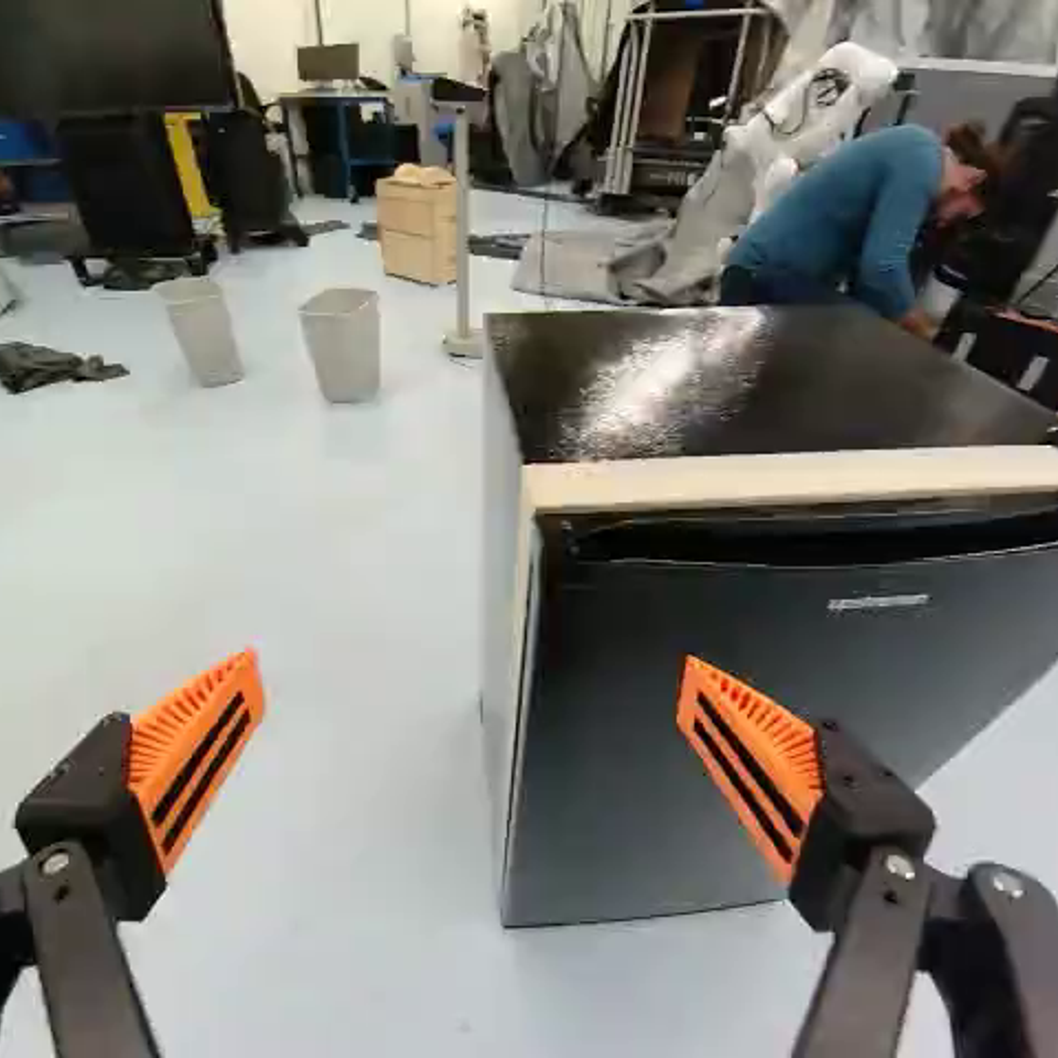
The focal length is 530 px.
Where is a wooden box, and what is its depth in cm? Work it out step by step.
Location: (415, 225)
Endpoints: (417, 184), (417, 278)
Size in pixels = 278 - 184 = 94 px
Real size: about 54.3 cm
Distance = focal length * real size / size in pixels = 530 * 54.3 / 94 = 306.2 cm
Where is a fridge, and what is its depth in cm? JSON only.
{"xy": [633, 728], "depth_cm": 44.3}
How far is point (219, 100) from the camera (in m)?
2.794
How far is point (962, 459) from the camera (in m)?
0.378
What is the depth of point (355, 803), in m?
0.944
